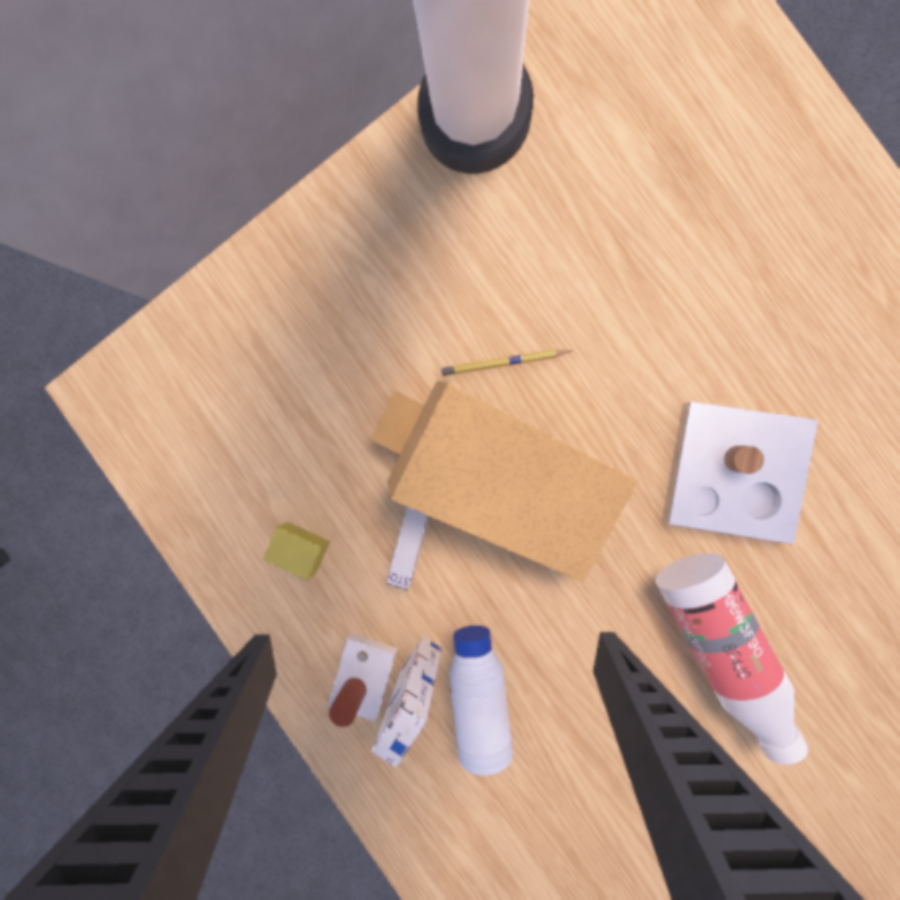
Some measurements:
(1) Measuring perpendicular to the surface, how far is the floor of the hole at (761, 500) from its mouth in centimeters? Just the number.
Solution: 1
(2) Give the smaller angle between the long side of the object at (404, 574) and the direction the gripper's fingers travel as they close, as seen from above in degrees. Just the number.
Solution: 75
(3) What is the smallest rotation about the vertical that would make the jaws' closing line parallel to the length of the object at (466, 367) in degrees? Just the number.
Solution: 9
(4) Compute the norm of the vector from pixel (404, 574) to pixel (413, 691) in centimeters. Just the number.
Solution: 9
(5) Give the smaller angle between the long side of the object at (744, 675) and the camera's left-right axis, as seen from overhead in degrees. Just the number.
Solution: 62
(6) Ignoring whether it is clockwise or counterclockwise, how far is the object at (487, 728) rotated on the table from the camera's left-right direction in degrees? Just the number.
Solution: 83
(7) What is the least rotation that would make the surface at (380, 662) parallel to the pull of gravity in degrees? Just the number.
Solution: 90
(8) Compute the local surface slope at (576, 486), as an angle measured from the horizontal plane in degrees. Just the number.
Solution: 17
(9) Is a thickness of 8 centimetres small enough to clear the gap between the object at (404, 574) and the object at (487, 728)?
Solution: No.
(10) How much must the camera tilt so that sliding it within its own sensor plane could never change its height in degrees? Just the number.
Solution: 5
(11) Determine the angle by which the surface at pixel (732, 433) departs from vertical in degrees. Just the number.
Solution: 90
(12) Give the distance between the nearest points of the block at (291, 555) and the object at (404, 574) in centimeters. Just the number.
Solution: 6
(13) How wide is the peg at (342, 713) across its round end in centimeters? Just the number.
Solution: 2
